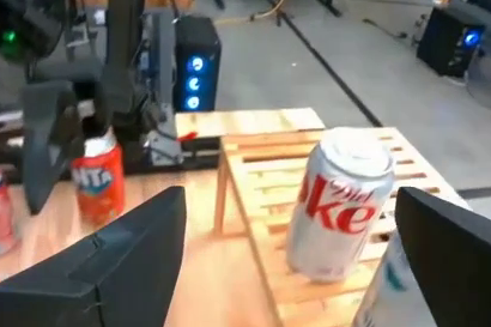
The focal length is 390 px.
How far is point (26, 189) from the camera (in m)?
0.197
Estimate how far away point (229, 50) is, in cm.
317.5
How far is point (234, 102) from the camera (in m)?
2.518
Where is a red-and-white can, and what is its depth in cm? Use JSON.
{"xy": [347, 185], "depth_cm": 26.4}
